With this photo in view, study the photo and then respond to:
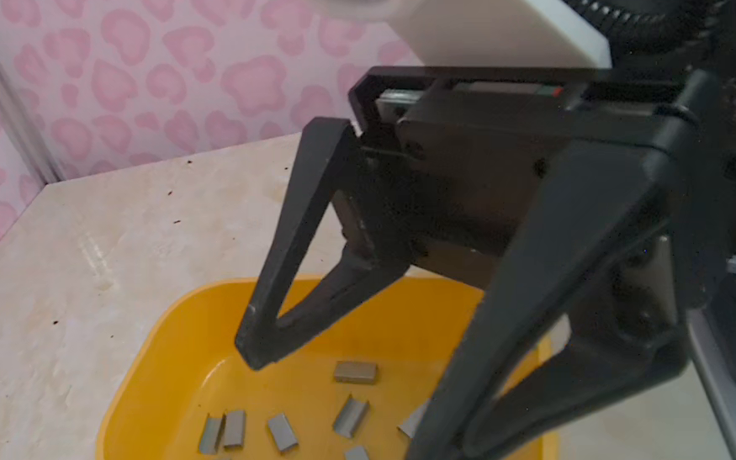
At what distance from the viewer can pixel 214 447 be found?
1.211 feet

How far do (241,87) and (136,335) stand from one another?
37.4 centimetres

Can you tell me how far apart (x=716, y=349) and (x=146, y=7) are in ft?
2.10

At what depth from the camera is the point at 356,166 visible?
0.645ft

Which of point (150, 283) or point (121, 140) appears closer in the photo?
point (150, 283)

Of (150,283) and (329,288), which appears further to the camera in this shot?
(150,283)

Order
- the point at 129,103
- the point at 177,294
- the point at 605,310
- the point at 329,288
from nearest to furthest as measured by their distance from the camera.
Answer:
the point at 605,310 → the point at 329,288 → the point at 177,294 → the point at 129,103

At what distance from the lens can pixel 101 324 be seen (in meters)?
0.50

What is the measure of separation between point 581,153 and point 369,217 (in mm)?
79

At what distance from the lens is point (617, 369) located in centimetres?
16.4

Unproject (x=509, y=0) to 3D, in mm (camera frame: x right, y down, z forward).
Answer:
(30, -50, 145)

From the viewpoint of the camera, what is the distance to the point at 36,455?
39.2 cm

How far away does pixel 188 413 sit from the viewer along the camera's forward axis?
39.4 centimetres

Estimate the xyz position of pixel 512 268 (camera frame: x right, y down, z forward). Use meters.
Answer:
(0.029, 0.008, 0.139)

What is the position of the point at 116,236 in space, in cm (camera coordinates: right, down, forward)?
(-29.5, 0.8, 61.3)

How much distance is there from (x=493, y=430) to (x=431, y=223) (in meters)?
0.08

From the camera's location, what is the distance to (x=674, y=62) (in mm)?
175

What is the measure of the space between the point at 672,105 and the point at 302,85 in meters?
0.62

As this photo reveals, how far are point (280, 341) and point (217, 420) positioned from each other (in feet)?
0.77

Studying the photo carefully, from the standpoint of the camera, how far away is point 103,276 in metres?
0.56

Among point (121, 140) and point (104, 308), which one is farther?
point (121, 140)

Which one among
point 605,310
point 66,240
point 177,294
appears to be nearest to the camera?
point 605,310

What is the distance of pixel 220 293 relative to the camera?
403 mm
